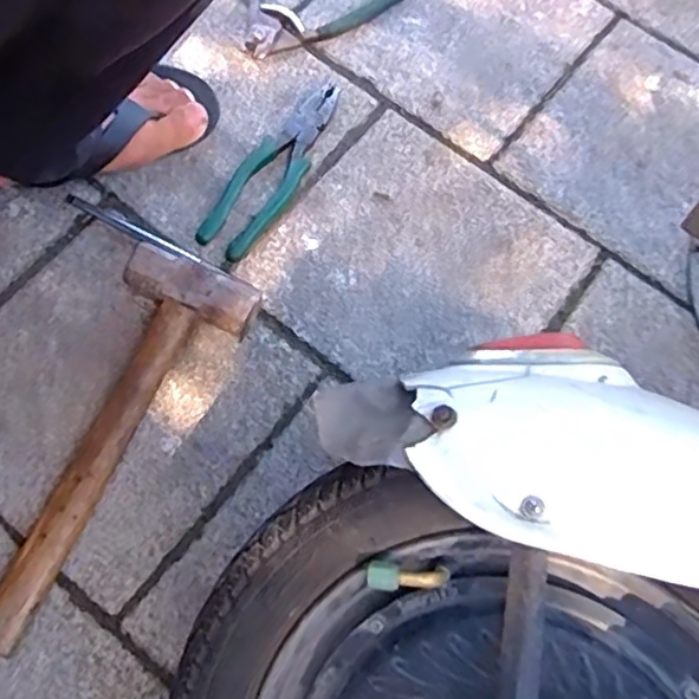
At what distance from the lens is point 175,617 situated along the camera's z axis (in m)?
0.535

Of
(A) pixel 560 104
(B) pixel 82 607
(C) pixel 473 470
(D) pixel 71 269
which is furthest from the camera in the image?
(A) pixel 560 104

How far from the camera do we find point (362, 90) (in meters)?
0.694

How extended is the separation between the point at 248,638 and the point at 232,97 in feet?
1.595

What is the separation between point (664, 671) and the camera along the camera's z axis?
1.187 ft

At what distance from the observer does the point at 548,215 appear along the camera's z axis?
26.34 inches

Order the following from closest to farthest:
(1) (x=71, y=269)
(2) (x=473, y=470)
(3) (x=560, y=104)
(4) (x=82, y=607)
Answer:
(2) (x=473, y=470) → (4) (x=82, y=607) → (1) (x=71, y=269) → (3) (x=560, y=104)

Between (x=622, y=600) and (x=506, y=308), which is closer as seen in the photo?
(x=622, y=600)

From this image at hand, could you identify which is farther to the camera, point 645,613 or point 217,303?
point 217,303

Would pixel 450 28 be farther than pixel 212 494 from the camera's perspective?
Yes

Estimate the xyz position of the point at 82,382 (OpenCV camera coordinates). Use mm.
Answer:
(-216, 27, 581)

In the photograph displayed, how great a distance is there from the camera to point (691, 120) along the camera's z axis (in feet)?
2.349

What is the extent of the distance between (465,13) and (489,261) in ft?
0.908

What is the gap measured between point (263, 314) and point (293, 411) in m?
0.089

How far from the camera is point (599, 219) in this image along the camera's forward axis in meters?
0.671

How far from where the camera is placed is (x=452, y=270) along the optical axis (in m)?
0.643

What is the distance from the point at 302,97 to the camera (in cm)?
67.9

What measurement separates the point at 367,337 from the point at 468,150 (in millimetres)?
213

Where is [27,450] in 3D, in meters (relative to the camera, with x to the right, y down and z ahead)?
(-0.250, 0.078, 0.559)

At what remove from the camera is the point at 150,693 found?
0.519 metres

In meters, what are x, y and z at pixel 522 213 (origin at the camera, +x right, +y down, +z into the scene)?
(0.158, -0.125, 0.667)

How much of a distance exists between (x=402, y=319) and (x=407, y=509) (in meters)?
0.259

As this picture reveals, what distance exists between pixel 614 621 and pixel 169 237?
446mm
